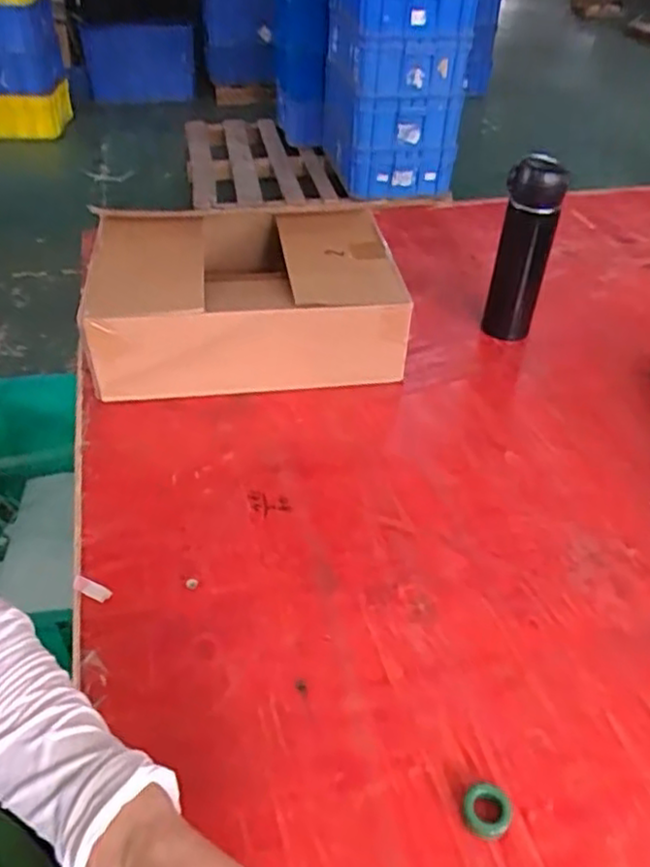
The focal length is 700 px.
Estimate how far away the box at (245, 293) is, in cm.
81.6
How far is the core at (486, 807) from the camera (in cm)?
45.1
